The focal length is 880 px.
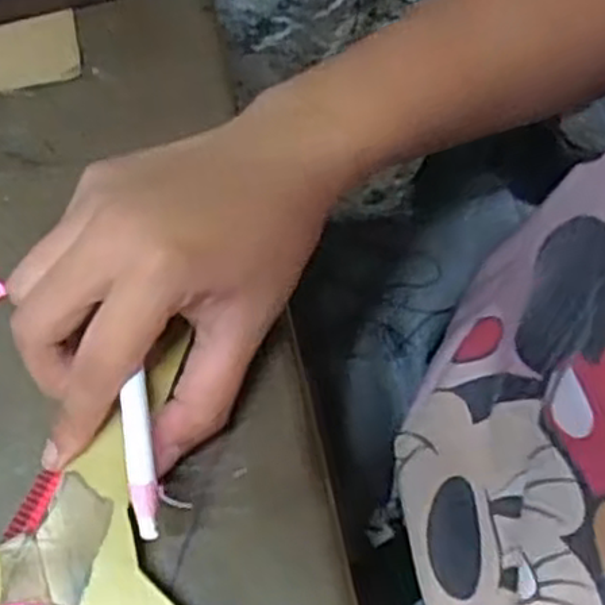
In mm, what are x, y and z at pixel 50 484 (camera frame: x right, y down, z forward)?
(-85, 61, 292)

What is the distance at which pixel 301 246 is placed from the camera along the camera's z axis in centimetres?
30.9

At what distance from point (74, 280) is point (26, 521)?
0.273ft

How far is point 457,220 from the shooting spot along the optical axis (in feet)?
1.70

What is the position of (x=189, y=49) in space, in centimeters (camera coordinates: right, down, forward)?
(-5.1, -11.4, 38.7)

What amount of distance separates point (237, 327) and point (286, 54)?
0.37 m

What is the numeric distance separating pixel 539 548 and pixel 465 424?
0.07 meters

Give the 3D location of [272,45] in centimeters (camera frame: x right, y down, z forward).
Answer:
(-2.2, -17.8, 60.5)

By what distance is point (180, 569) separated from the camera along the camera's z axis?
0.962ft

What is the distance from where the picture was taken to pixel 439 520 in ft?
1.32

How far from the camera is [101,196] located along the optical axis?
0.958 feet

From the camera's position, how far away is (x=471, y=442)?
0.40 meters

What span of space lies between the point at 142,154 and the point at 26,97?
0.308ft

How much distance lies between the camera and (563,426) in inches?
12.45

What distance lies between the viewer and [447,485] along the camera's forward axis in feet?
1.32

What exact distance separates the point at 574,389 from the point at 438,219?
0.23 metres

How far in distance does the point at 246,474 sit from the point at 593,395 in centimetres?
11.3

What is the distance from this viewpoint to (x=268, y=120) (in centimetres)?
31.7
